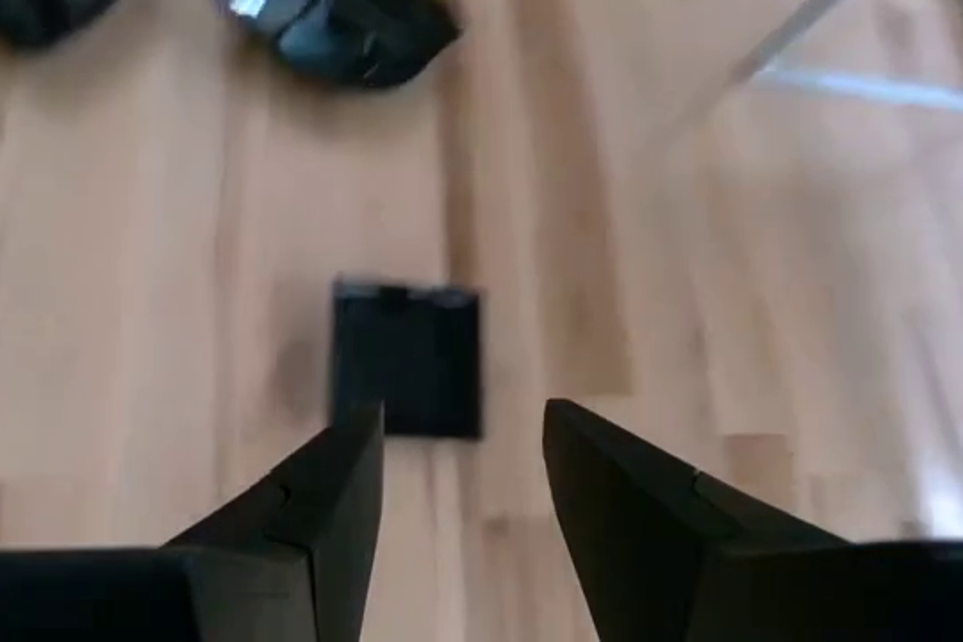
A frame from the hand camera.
Operator: gap between jaw tips and the square plate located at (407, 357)? Roughly is fine.
Robot: 13 centimetres
